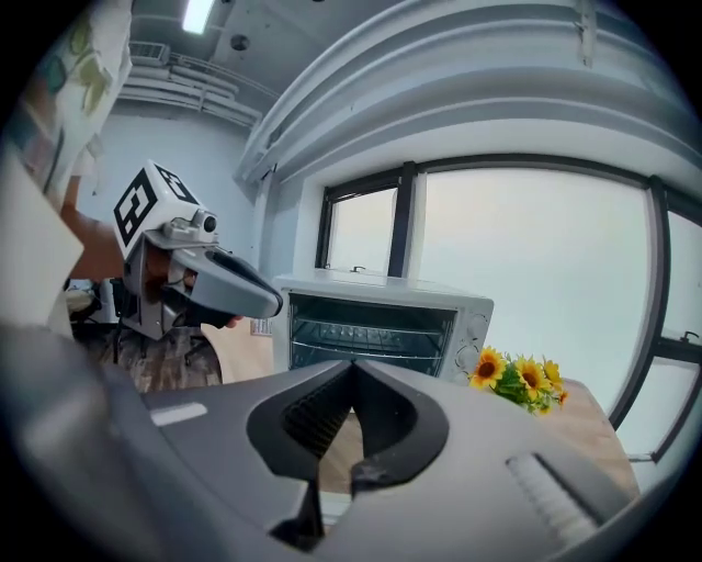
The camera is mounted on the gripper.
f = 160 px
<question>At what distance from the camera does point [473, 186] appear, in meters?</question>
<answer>It's about 0.763 meters away.</answer>
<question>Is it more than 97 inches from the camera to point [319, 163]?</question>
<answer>no</answer>
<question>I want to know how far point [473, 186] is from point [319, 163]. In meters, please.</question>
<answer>Somewhere around 1.191 meters.</answer>
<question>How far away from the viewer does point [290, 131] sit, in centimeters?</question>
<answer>Depth: 96.3 centimeters.</answer>
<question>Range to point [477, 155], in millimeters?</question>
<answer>Approximately 675 millimeters.</answer>
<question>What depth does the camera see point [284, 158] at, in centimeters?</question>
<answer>About 141.6 centimeters.</answer>
